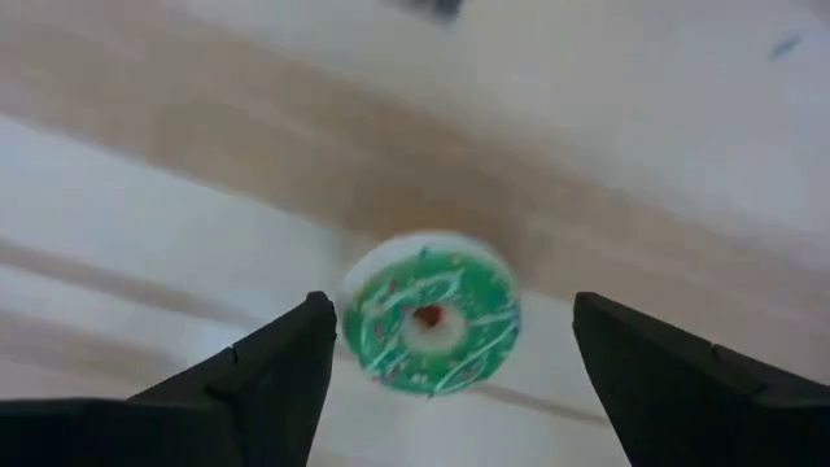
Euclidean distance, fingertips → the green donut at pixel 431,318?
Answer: 0.8 cm.
